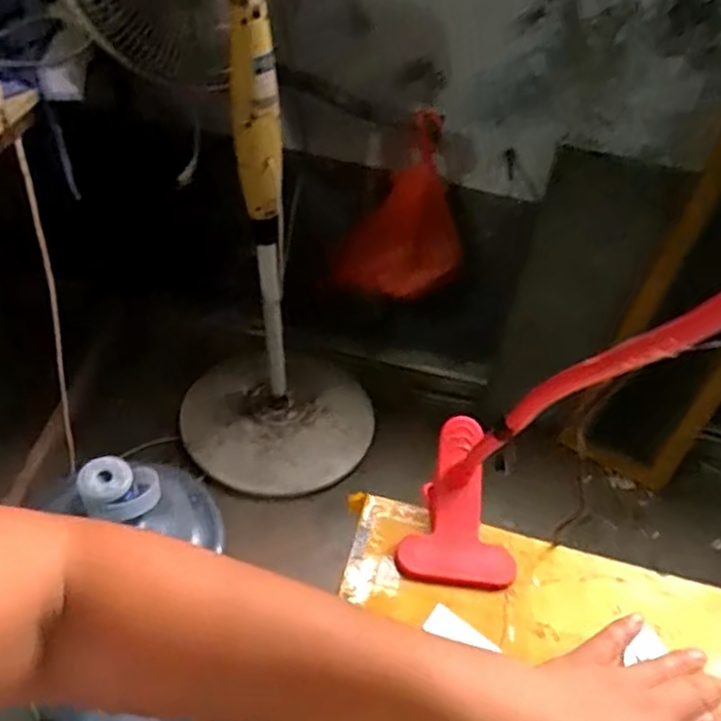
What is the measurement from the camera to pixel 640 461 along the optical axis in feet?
4.441

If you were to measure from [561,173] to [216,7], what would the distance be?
2.191ft

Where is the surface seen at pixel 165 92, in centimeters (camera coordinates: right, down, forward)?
(-28.8, -39.5, 101.8)

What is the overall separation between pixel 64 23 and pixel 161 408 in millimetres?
883

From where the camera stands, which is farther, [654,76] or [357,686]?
[654,76]

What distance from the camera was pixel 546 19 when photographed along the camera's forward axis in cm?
107.7

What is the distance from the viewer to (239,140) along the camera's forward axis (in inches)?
39.42

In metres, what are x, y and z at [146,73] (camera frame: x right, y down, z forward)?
(-0.303, -0.407, 0.979)

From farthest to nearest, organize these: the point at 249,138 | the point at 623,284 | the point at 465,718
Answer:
1. the point at 623,284
2. the point at 249,138
3. the point at 465,718

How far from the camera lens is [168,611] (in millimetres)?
279

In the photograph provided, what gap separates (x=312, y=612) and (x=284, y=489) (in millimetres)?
1004

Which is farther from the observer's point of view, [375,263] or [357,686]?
[375,263]

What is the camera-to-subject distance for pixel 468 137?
4.038ft

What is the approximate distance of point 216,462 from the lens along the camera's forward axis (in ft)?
4.277

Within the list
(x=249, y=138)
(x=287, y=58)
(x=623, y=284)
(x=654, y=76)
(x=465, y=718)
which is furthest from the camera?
(x=623, y=284)

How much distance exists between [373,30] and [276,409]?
0.715 meters

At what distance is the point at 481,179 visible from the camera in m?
1.276

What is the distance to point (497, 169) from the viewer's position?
1.265 m

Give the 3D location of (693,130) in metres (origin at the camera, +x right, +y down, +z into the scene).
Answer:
(0.561, -0.389, 1.165)

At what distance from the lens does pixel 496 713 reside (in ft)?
0.927

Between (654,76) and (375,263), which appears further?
(375,263)

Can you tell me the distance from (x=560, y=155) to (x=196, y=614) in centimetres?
114.5

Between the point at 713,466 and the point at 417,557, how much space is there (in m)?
1.206
